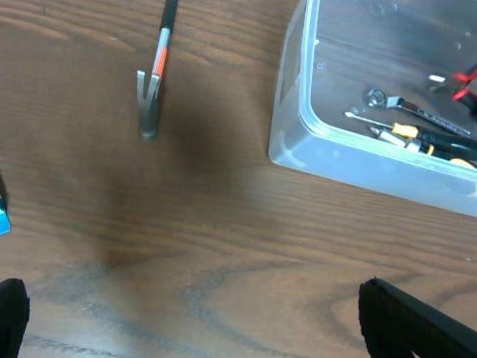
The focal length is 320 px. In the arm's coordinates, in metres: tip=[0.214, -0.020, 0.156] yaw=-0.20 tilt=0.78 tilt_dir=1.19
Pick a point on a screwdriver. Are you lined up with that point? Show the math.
Screwdriver: pixel (464, 147)
Spot straight below the gripper: (164, 284)
Gap right in the image ≈ 0.287 m
Gap up in the image ≈ 0.132 m
Image right, in the arm's axes = (cos(yaw), sin(yaw)) = (cos(-0.20), sin(-0.20)) = (0.980, -0.199)
Image up, in the arm's axes = (-sin(yaw), cos(yaw)) = (0.199, 0.980)
Move = gap right × image right + gap up × image up = 0.287 × (0.980, -0.199) + 0.132 × (0.199, 0.980) = (0.308, 0.072) m
Goal = tip + move = (0.214, -0.020) + (0.308, 0.072) = (0.522, 0.052) m
Length of the move = √(0.308² + 0.072²) = 0.316 m
Lined up (within 0.02 m)? 0.316 ≥ 0.02, so no
